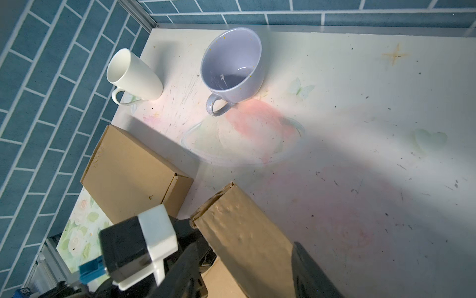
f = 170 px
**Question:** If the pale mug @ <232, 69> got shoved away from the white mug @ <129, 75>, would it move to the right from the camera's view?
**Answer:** Yes.

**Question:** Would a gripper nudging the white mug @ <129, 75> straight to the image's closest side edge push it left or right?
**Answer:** Left.

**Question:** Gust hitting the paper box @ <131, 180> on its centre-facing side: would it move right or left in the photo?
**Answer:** Left.

